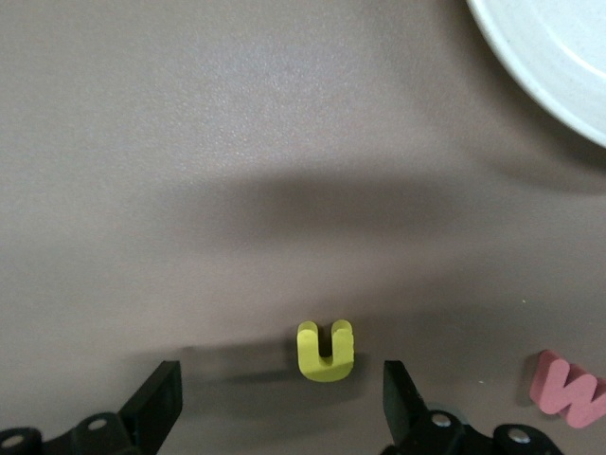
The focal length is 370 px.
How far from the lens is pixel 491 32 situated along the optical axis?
11.2 cm

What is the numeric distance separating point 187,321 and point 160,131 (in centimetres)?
7.9

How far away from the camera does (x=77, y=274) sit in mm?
154

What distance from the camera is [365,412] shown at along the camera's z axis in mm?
165

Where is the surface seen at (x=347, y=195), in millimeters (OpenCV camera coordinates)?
(17, -14, 146)

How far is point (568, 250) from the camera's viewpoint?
14.8 centimetres

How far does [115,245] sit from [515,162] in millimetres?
164

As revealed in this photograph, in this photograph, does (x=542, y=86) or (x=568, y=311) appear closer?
(x=542, y=86)

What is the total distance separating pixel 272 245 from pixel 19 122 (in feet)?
0.361

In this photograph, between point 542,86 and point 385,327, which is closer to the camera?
point 542,86

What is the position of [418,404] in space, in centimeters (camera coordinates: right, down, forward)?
(3.6, 5.5, 11.7)

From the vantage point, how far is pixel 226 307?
0.511 feet

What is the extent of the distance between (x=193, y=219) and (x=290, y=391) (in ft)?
0.283

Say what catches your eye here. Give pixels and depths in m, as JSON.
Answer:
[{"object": "yellow arch letter", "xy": [325, 370], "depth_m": 0.153}]

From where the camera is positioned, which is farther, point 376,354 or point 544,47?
point 376,354

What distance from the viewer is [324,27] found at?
0.134 meters

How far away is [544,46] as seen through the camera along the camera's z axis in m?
0.126

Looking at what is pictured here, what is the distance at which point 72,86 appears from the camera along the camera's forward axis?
14.0 centimetres
